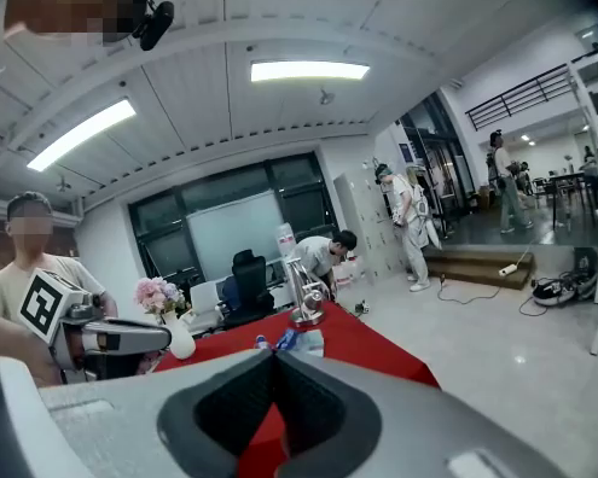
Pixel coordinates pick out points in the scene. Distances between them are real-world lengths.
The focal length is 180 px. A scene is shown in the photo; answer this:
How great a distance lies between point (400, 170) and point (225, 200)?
334.8cm

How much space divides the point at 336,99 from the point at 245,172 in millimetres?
1908

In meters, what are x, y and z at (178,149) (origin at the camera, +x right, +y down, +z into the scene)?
(-1.704, -1.370, 2.225)

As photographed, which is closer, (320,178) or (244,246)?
(244,246)

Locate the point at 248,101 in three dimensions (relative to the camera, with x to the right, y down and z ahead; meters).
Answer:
(-0.574, -1.726, 1.982)

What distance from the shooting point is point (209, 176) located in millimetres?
2979

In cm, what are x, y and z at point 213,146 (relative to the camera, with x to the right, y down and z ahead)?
(-129.5, -148.6, 256.2)

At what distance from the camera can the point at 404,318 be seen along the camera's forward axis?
5.581 feet

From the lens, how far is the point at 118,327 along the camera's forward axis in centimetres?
13.7

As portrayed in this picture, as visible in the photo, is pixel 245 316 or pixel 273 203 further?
pixel 273 203

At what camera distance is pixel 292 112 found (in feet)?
8.340

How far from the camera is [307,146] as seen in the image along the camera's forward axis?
3.182m

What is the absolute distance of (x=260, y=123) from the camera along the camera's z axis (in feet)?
8.265

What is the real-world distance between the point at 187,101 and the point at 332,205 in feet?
8.901

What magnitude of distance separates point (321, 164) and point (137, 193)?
3.237 meters

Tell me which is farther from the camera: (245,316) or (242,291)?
(242,291)

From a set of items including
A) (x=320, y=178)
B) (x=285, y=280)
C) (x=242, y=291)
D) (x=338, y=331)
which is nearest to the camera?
(x=338, y=331)

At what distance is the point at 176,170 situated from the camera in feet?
7.860

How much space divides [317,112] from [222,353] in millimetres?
3337

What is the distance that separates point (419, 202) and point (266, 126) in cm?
240.8

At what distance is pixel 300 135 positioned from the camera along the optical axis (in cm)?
301.4

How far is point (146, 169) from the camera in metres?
2.215

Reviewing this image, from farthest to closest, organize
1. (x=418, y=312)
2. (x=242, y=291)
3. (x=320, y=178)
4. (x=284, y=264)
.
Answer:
(x=320, y=178) > (x=284, y=264) > (x=242, y=291) > (x=418, y=312)
